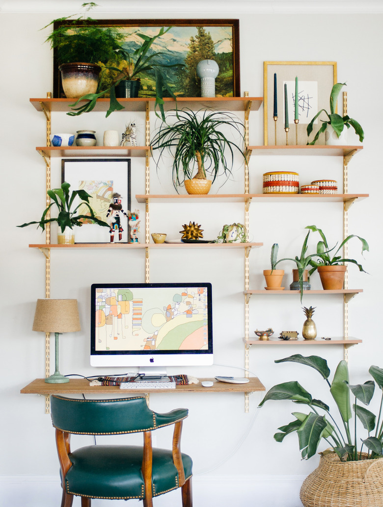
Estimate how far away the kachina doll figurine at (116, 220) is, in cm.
279.1
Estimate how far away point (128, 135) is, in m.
2.748
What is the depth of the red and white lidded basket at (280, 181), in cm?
267.2
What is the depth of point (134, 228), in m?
2.693
